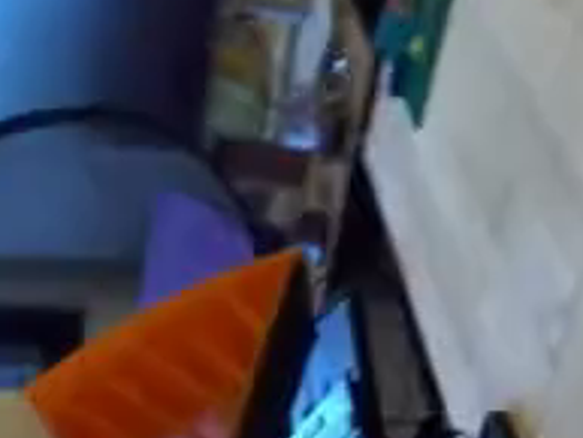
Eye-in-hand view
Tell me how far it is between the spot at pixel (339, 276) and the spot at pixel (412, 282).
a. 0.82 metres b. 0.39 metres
a
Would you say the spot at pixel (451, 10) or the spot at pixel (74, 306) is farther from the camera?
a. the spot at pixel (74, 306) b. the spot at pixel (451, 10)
a
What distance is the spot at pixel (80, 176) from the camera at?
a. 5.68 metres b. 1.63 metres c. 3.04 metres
c
